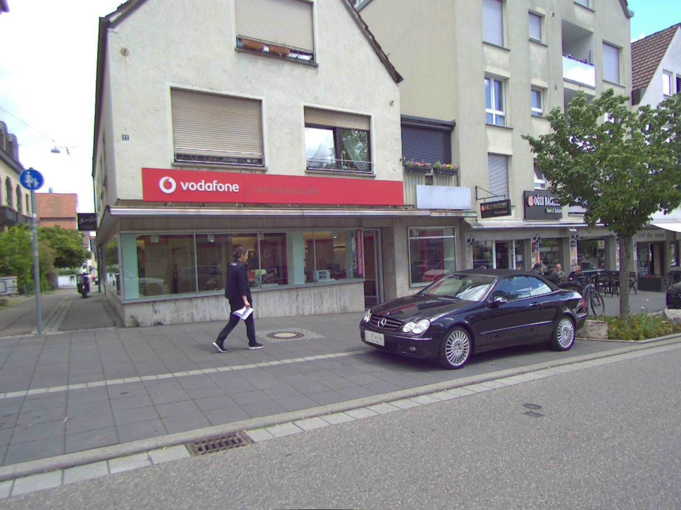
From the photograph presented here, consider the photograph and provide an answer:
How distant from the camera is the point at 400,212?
38.5ft

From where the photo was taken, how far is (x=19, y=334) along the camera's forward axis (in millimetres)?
7905

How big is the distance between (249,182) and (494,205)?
8.52m

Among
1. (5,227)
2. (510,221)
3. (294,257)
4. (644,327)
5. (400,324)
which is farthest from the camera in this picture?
(5,227)

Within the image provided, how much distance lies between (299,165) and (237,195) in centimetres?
234

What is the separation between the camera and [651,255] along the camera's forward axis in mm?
23362

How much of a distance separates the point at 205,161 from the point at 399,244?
6.31 m

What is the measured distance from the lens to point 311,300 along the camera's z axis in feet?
37.5

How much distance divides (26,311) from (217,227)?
706cm

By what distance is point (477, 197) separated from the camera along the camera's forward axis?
14.8 meters

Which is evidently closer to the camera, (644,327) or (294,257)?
(644,327)

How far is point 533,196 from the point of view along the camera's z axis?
54.3 feet

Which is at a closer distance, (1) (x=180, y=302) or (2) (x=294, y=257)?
(1) (x=180, y=302)

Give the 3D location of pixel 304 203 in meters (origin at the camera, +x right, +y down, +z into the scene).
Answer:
(-1.00, -1.34, 11.34)

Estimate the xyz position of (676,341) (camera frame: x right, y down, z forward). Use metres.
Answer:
(6.95, 1.71, 8.99)

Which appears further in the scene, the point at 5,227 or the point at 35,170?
the point at 5,227

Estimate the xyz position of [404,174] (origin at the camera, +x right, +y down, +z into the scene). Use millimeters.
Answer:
(1978, -2412, 13229)

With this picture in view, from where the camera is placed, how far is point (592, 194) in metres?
10.9

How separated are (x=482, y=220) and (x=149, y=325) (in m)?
11.0

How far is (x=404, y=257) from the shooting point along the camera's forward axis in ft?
43.5

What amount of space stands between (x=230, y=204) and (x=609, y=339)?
28.3ft

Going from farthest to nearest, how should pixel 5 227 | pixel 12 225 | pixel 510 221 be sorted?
pixel 5 227, pixel 12 225, pixel 510 221

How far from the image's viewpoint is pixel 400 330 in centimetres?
638
